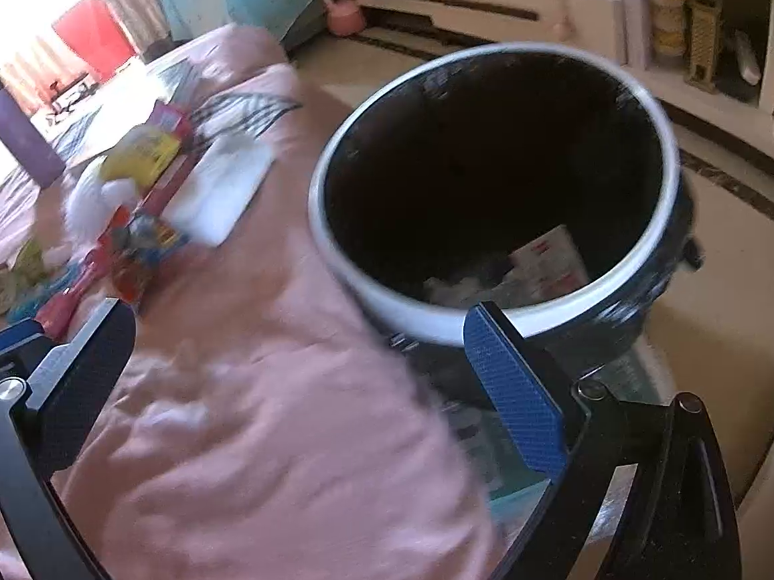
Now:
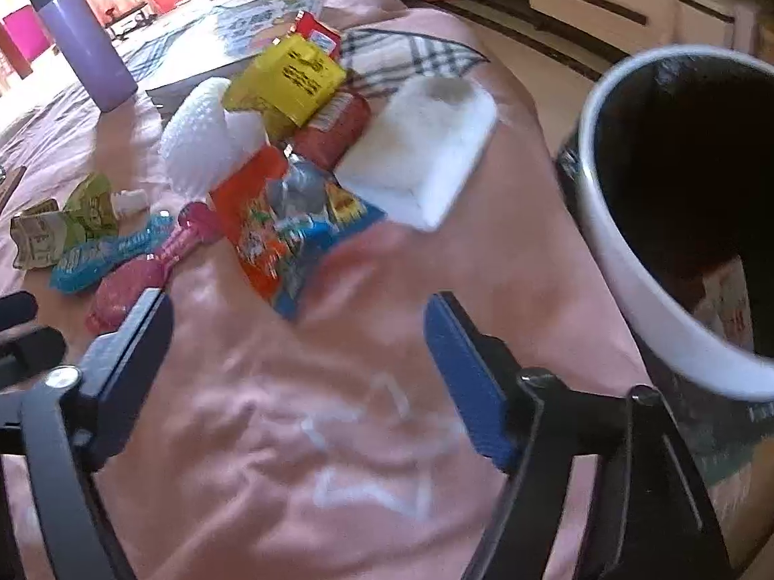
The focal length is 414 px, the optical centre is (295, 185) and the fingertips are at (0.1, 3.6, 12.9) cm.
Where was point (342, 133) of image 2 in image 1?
[172, 187]
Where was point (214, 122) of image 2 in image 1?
[95, 191]
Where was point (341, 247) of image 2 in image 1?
[165, 264]
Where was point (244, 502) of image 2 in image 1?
[108, 429]
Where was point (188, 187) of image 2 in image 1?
[86, 240]
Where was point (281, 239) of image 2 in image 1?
[131, 265]
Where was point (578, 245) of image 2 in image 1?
[303, 241]
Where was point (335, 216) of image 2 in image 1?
[160, 245]
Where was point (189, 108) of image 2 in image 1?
[81, 183]
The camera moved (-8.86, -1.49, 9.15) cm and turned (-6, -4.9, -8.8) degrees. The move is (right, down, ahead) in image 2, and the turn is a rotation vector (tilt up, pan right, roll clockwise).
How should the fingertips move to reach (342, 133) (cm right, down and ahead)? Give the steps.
Same point in image 1: (172, 187)
Lens distortion: small
Corrected for the turn = (172, 187) rotated by (6, 4.9, 8.8) degrees = (213, 128)
Shift in x = 213 - 342 = -129 px
Pixels from centre = 213 - 295 = -82 px
Depth = (focal length * move right - pixels from centre * move ahead) / shift = (414 * (-8.86) - (-82) * 9.15) / (-129) = (-3668.04 - (-750.3)) / (-129) = -2917.74 / (-129) = 22.6 cm
Right of the camera = (x - centre x) * depth / focal length = (342 - 295) * 22.6 / 414 = 2.6 cm
Down from the camera = (y - centre y) * depth / focal length = (133 - 185) * 22.6 / 414 = -2.8 cm
From the fingertips = (right, down, depth) - fingertips = (2.6, -2.8, 22.6) - (0.1, 3.6, 12.9) = (2.5, -6.4, 9.7) cm
Is that point where the fingertips would close? no
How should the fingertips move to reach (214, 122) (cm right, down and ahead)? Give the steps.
Same point in image 1: (95, 191)
Lens distortion: too large to triangulate
Depth: about 23.0 cm
Right of the camera = (x - centre x) * depth / focal length = (214 - 295) * 23.0 / 414 = -4.5 cm
Down from the camera = (y - centre y) * depth / focal length = (122 - 185) * 23.0 / 414 = -3.5 cm
From the fingertips = (right, down, depth) - fingertips = (-4.5, -3.5, 23.0) - (0.1, 3.6, 12.9) = (-4.6, -7.1, 10.1) cm
Is that point where the fingertips would close? no
